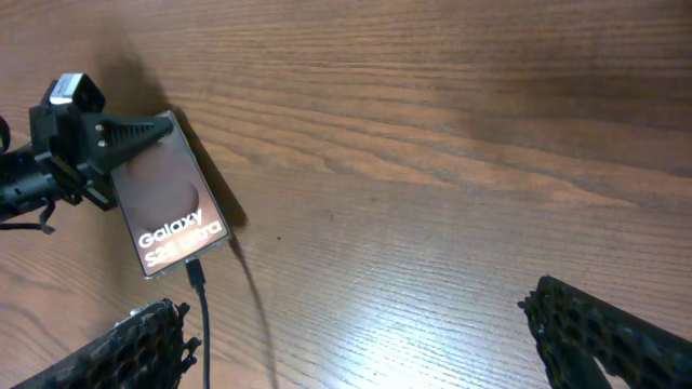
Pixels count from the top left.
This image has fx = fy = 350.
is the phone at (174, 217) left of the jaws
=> Yep
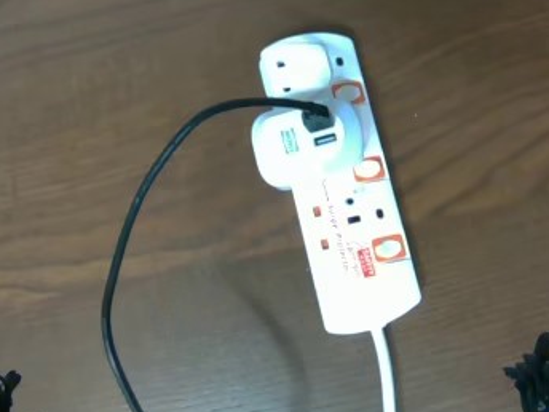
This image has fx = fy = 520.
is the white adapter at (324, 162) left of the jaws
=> Nope
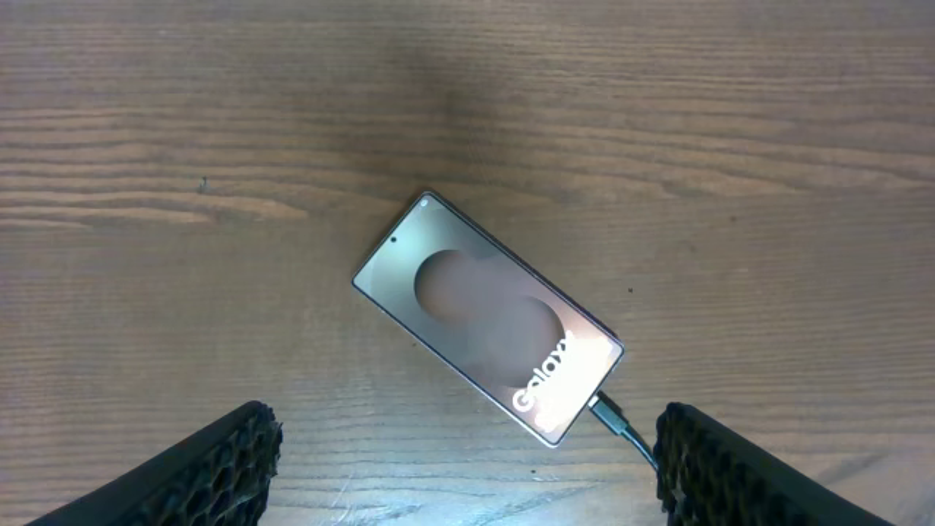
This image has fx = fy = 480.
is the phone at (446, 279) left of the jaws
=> Yep
